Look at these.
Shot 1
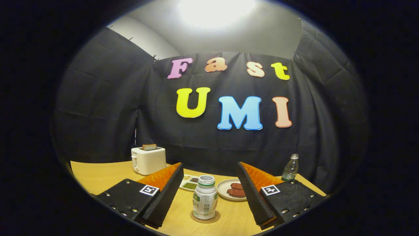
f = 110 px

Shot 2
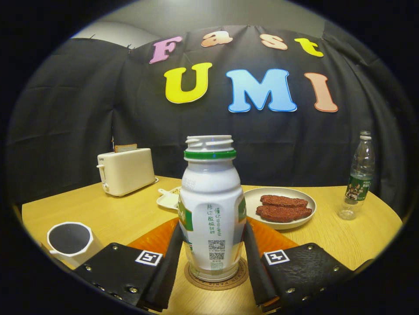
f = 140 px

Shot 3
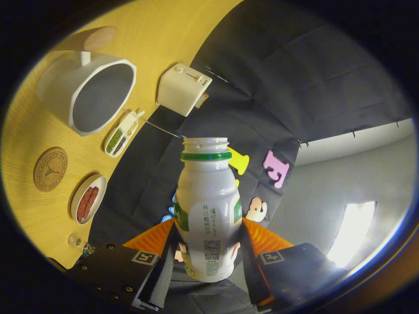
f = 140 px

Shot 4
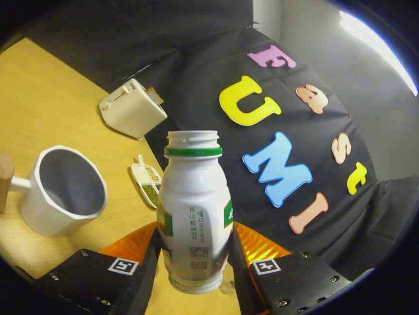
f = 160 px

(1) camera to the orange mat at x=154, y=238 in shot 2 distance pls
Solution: 0.090 metres
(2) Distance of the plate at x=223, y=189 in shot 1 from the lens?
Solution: 0.378 metres
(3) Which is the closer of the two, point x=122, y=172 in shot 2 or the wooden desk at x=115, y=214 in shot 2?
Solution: the wooden desk at x=115, y=214 in shot 2
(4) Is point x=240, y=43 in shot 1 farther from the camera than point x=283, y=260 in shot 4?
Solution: yes
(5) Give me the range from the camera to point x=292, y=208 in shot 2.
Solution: 0.257 metres
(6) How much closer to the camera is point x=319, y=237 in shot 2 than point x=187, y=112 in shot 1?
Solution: 0.749 metres
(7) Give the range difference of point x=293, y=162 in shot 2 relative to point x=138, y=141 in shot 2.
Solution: -0.285 metres
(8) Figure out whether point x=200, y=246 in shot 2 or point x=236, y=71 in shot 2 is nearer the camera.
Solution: point x=200, y=246 in shot 2
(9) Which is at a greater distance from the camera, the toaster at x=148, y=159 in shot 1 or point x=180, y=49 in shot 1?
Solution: point x=180, y=49 in shot 1
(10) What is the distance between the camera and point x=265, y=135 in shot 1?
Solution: 0.725 metres
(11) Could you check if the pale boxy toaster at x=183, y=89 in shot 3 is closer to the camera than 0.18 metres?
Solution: no
